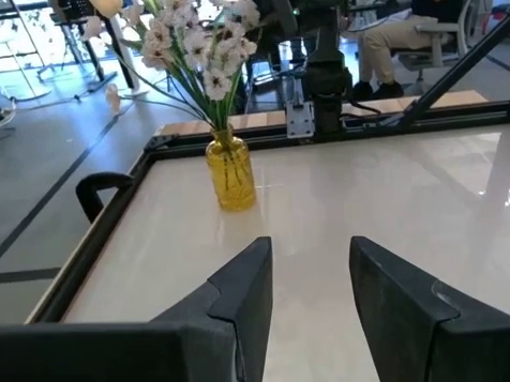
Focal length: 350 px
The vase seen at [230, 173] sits 41.1 cm from the gripper's fingertips.
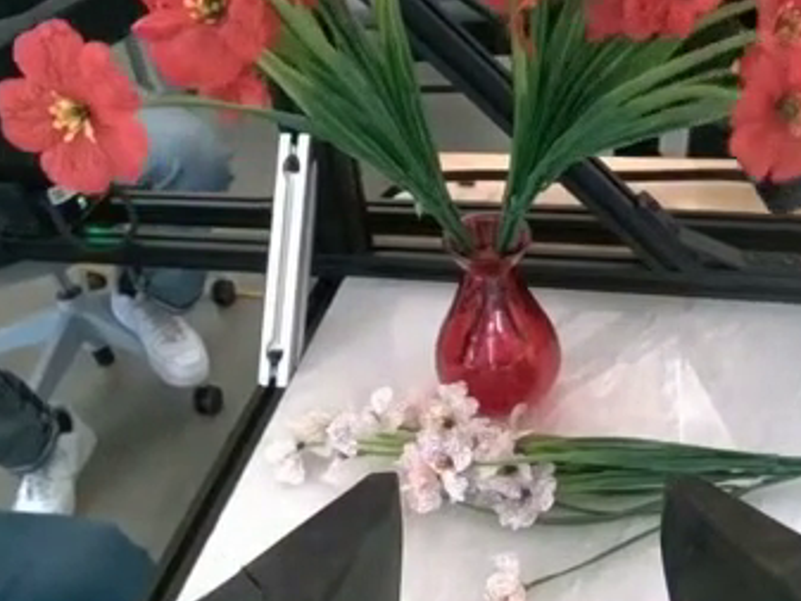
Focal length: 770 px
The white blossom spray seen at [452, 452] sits 23.8 cm from the gripper's fingertips.
